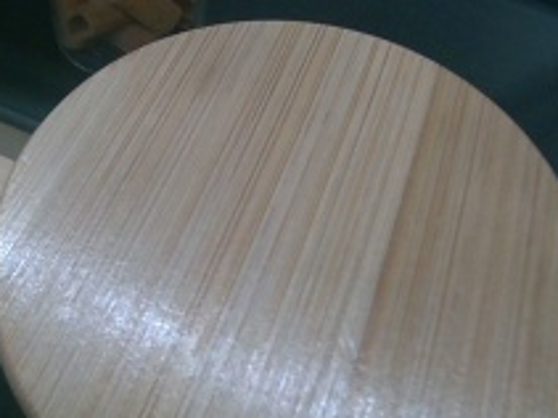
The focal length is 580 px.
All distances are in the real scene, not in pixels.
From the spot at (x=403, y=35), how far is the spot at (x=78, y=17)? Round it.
Close to 0.15 m.

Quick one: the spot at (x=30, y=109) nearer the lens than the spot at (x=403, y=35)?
Yes.

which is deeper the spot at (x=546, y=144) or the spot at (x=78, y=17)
That's the spot at (x=546, y=144).

